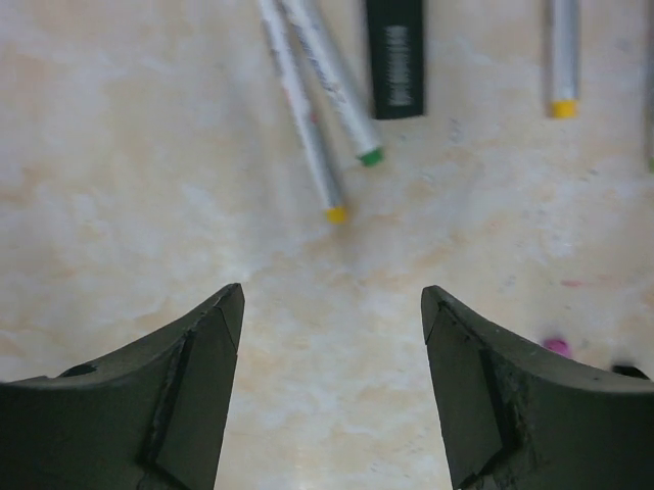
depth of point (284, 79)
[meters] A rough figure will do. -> 0.19 meters.
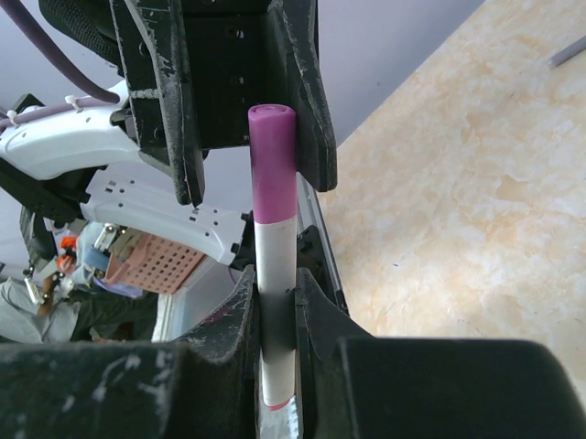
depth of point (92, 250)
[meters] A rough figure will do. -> 1.39 meters.
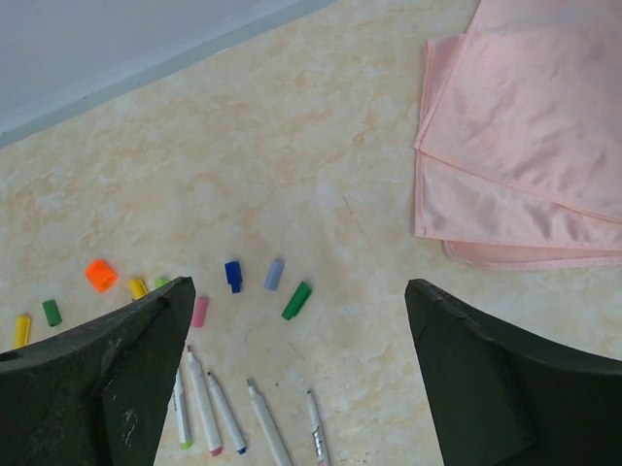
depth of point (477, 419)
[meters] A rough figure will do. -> 0.09 meters.
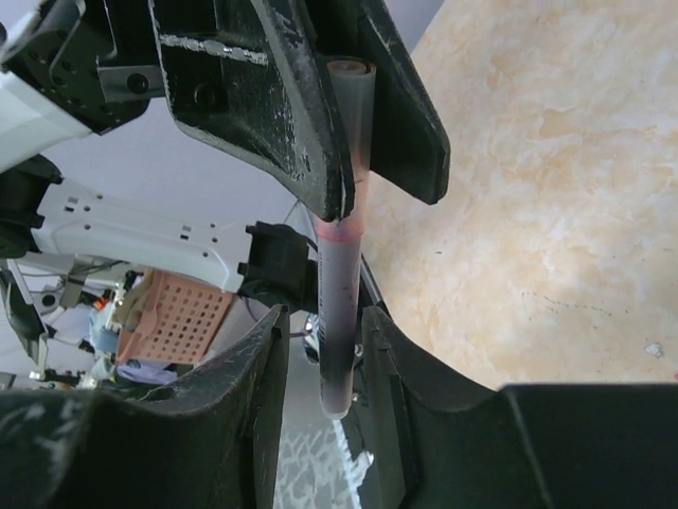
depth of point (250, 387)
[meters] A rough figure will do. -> 0.08 meters.
